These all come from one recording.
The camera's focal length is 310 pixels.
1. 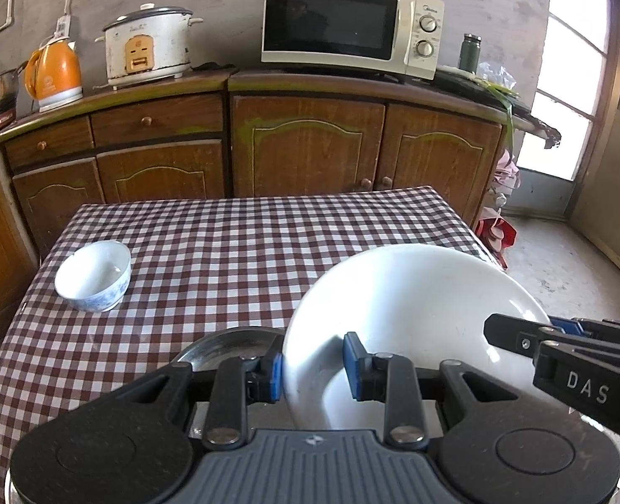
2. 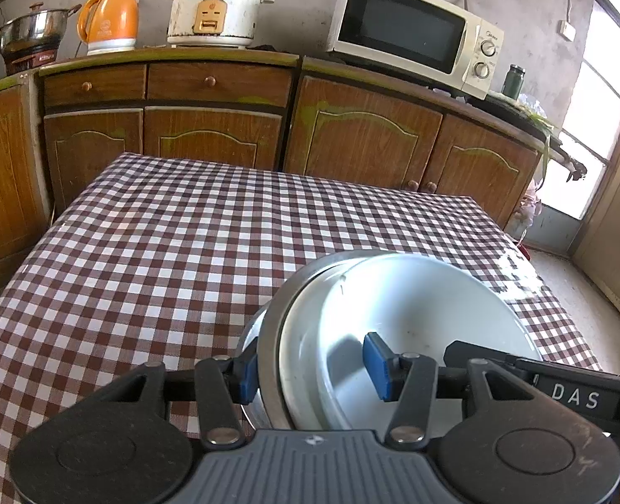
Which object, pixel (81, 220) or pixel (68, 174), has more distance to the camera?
pixel (68, 174)
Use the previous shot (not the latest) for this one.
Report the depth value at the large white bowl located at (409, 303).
approximately 17.4 centimetres
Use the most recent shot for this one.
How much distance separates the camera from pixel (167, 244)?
approximately 38.2 centimetres
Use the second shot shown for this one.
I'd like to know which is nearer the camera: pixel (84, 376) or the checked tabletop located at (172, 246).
pixel (84, 376)
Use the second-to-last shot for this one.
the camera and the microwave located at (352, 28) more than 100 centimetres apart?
no
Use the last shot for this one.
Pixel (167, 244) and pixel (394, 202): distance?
approximately 44.9 centimetres
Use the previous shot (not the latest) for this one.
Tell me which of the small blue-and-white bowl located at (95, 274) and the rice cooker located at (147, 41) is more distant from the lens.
the rice cooker
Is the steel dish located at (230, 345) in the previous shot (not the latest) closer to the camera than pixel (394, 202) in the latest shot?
yes
